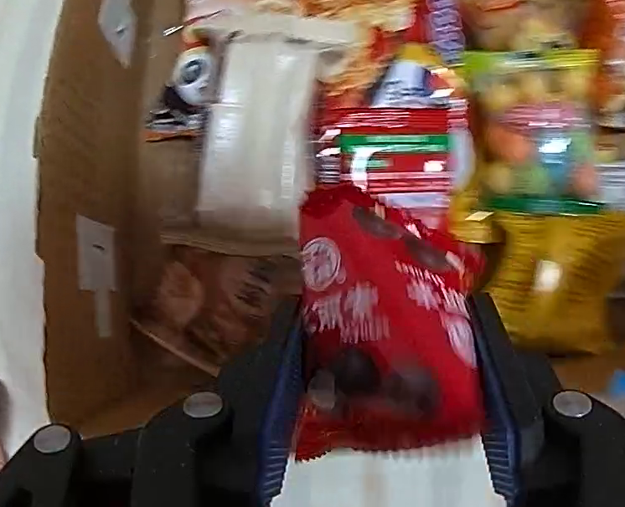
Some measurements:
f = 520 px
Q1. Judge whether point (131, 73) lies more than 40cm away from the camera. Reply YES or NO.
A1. NO

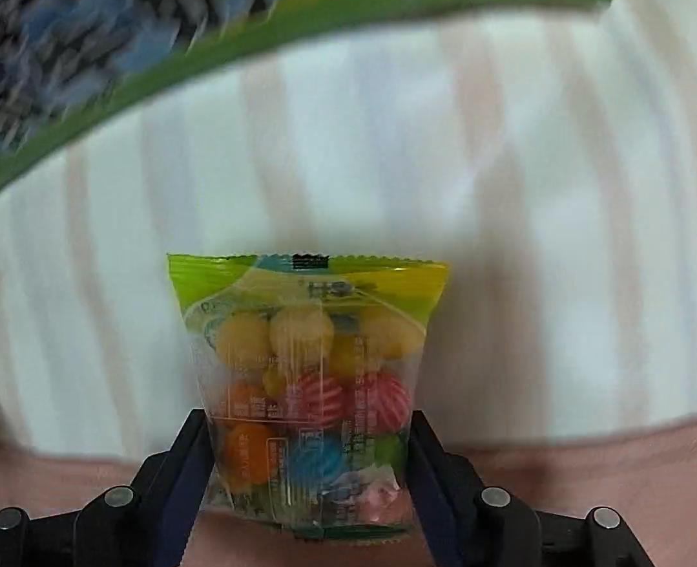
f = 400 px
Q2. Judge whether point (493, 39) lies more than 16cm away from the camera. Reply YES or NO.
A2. NO

